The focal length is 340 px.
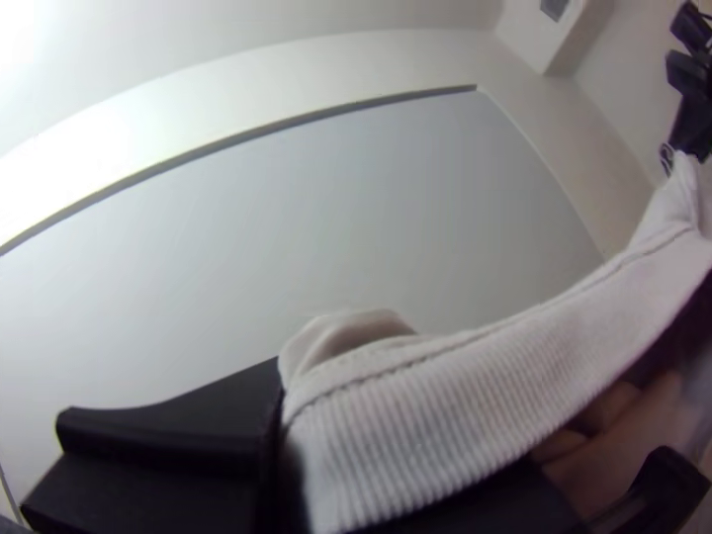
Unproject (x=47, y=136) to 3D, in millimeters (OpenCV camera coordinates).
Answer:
(-1025, -470, 745)

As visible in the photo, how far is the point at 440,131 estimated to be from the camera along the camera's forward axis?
1.02 metres

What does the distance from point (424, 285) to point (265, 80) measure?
0.80 meters

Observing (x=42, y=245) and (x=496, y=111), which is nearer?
(x=42, y=245)

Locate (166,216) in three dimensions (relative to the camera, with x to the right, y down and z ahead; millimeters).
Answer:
(-454, -128, 730)

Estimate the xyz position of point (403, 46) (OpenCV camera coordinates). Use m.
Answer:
(0.240, -0.909, 1.205)

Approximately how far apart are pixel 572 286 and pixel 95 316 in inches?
50.20

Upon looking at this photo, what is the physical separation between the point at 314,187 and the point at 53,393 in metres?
0.82

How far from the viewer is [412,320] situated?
0.74 metres

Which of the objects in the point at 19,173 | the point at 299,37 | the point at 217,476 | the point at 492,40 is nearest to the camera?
the point at 217,476

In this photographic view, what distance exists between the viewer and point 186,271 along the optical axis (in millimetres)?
688

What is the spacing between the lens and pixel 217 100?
0.90 meters

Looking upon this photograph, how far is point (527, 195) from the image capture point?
986mm

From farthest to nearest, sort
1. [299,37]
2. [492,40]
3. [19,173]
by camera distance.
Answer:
[492,40]
[299,37]
[19,173]

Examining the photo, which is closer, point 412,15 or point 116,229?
point 116,229

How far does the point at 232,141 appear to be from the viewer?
0.85m

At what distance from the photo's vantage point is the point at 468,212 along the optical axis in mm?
900

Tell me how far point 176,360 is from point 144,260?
0.25 m

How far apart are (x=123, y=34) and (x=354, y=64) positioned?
31.81 inches

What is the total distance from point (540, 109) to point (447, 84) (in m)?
0.50

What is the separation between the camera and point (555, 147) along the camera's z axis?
114.7 centimetres

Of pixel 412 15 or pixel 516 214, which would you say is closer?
pixel 516 214

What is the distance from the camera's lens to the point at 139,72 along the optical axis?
33.23 inches
